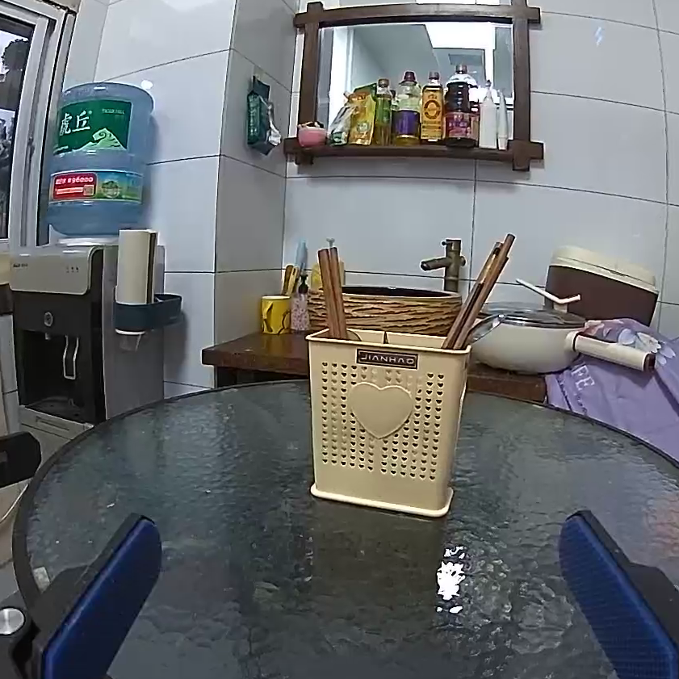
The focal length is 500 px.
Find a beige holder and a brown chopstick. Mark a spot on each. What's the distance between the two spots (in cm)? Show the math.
Beige holder: at (387, 394), depth ≈ 42.6 cm
Brown chopstick: at (500, 256), depth ≈ 44.9 cm
Gap across the image ≈ 16.8 cm
Depth gap = 44.9 − 42.6 = 2.3 cm
Straight-line distance = √(gap across the image² + depth gap²) = √(16.8² + 2.3²) = 17.0 cm
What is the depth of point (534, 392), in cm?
98.0
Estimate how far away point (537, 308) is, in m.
1.072
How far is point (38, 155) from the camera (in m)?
1.080
